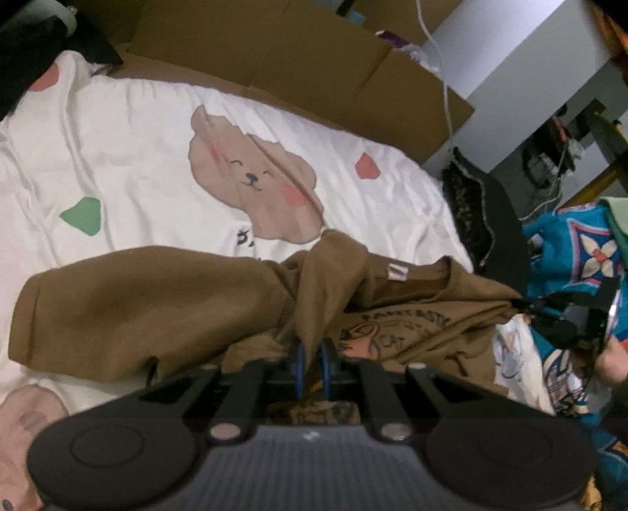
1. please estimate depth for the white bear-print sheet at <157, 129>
It's 0.282 m away.
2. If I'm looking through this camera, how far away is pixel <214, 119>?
I'd estimate 0.338 m.
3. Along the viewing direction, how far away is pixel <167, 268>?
Close to 0.161 m.
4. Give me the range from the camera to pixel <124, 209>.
That's 0.222 m.
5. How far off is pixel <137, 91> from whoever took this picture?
0.292 m, roughly.
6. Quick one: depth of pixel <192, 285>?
Depth: 0.171 m.
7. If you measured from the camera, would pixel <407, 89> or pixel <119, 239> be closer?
The closer one is pixel <119, 239>.
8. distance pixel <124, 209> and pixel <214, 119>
My estimate is 0.197 m.
